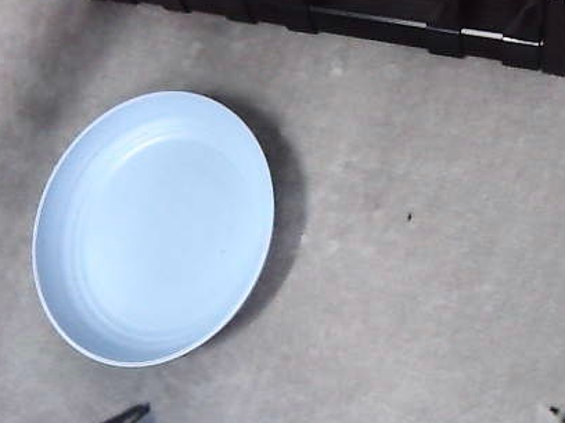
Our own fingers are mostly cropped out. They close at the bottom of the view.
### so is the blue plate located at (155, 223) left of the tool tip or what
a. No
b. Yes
b

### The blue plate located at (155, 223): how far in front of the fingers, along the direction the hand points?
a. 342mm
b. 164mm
a

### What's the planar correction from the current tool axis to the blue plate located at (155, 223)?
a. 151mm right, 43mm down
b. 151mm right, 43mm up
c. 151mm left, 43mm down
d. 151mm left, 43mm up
c

